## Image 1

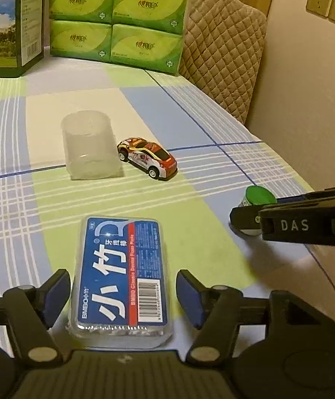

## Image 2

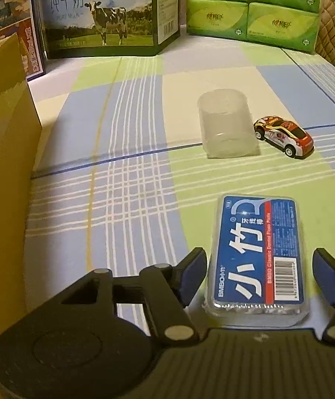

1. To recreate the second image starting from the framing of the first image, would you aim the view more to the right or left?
Left
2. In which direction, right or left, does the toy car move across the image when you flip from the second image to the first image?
Left
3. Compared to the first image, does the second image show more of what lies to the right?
No
